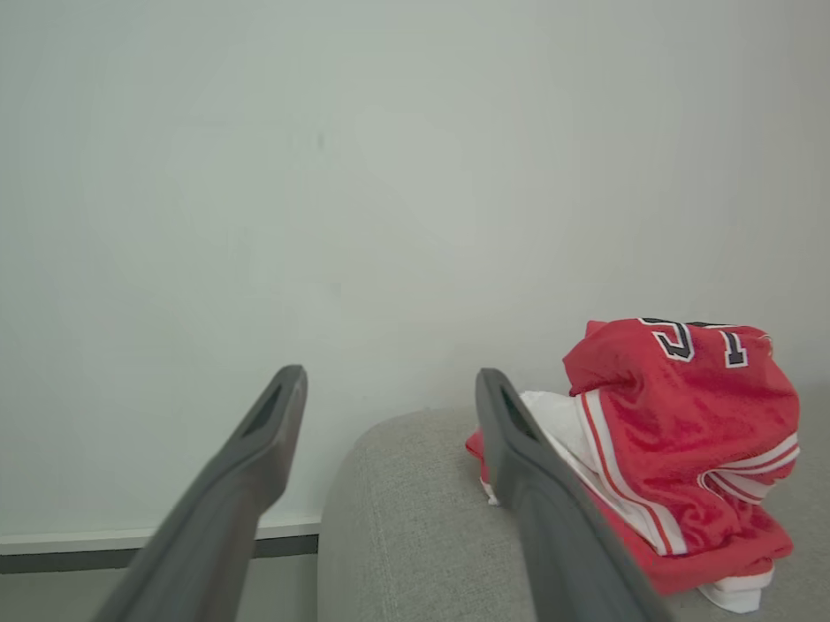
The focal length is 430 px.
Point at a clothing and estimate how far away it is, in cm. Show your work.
Position in the image: (681, 425)
Edge pixels: (598, 321), (786, 555)
Size in pixels = √((786 − 598)² + (555 − 321)²) = 300 px
Physical size ≈ 17.3 cm
Depth = focal length × physical size ÷ size in pixels = 430 × 17.3 ÷ 300 = 24.8 cm
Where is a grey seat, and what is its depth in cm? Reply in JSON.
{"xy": [434, 531], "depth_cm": 30.8}
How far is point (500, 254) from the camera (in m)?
0.538
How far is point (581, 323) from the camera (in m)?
0.597
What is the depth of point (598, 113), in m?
0.485
